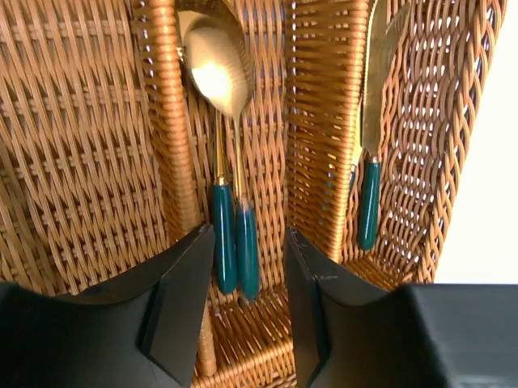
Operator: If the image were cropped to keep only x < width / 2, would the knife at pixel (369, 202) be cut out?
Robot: yes
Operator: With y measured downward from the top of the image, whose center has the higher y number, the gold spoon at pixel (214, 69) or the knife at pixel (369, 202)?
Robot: the knife
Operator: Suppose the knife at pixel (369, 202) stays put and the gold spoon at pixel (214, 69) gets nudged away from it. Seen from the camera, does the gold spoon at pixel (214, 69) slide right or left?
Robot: left
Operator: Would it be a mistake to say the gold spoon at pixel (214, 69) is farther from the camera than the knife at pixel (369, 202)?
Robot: yes
